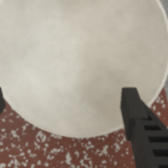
What margin of depth does the spot at pixel (86,77) have over the spot at pixel (153,19), in cm? Round it. Tell me briefly. -> 4 centimetres farther.
What margin of depth does the bowl @ (78,44) have over the spot at pixel (37,110), in cm? Round it. Tell me briefly. -> 3 centimetres farther.
What margin of depth does the spot at pixel (38,38) have over the spot at pixel (63,131), in cm? Round it. Tell me briefly. -> 4 centimetres farther.
